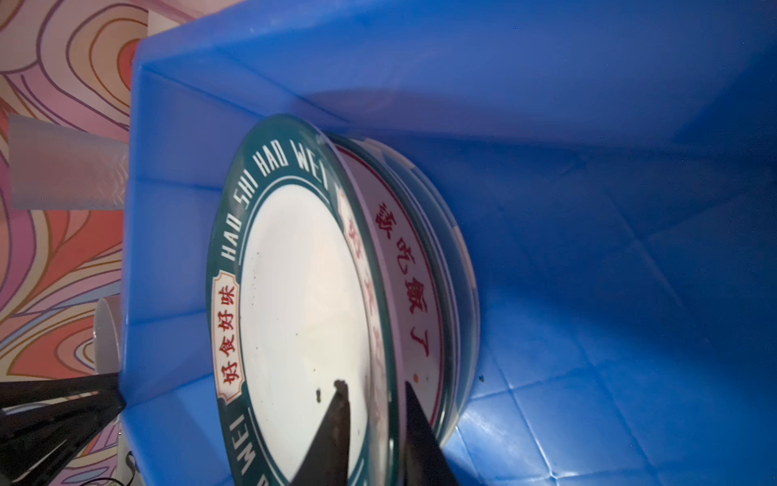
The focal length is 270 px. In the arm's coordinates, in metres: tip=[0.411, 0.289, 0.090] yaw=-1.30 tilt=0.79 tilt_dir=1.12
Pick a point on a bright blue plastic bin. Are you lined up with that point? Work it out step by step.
Bright blue plastic bin: pixel (621, 277)
Going straight down, the gripper lands at: (370, 397)
Gap right in the picture ≈ 0.073 m
Gap up in the picture ≈ 0.038 m
Picture right, in the arm's axes = (cos(yaw), sin(yaw)) = (cos(-1.30), sin(-1.30)) = (0.267, -0.964)
Picture up, in the arm's axes = (-sin(yaw), cos(yaw)) = (0.964, 0.267)
Move = gap right * picture right + gap up * picture up = 0.073 * (0.267, -0.964) + 0.038 * (0.964, 0.267) = (0.056, -0.060) m
Target = tip + move = (0.411, 0.289) + (0.056, -0.060) = (0.467, 0.229) m
Distance to move = sqrt(0.056^2 + (-0.060)^2) = 0.082 m
Lined up (within 0.02 m)? 0.082 >= 0.02, so no
